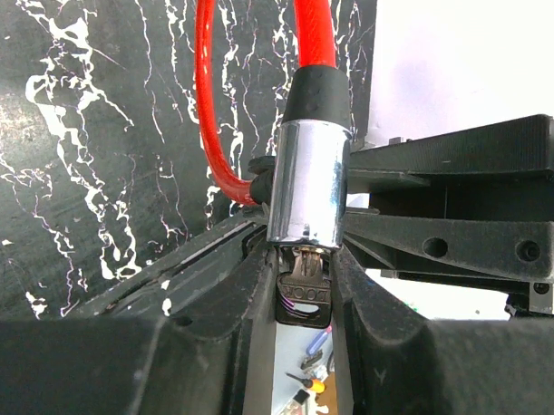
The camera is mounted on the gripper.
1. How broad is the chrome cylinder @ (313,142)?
Around 22 millimetres
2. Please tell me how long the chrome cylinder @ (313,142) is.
Around 39 millimetres
